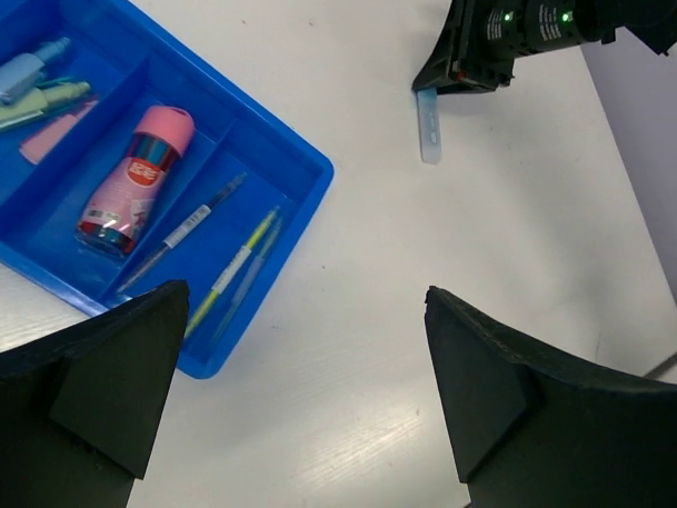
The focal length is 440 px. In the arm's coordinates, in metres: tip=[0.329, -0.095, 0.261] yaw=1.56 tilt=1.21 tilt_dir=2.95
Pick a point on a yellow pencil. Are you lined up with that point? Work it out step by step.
Yellow pencil: at (234, 268)
Going straight down, the gripper lands at: (185, 340)
Error right in the picture ≈ 0.034 m
Error up in the picture ≈ 0.062 m
Picture right, in the arm's axes = (cos(yaw), sin(yaw)) = (cos(1.56), sin(1.56)) = (0.011, 1.000)
Picture up, in the arm's axes = (-sin(yaw), cos(yaw)) = (-1.000, 0.011)
Move = error right × picture right + error up × picture up = 0.034 × (0.011, 1.000) + 0.062 × (-1.000, 0.011) = (-0.062, 0.035) m
Goal = tip + move = (0.329, -0.095) + (-0.062, 0.035) = (0.267, -0.060) m
Distance to move = √((-0.062)² + 0.035²) = 0.071 m
Lined up (within 0.02 m)? 0.071 ≥ 0.02, so no
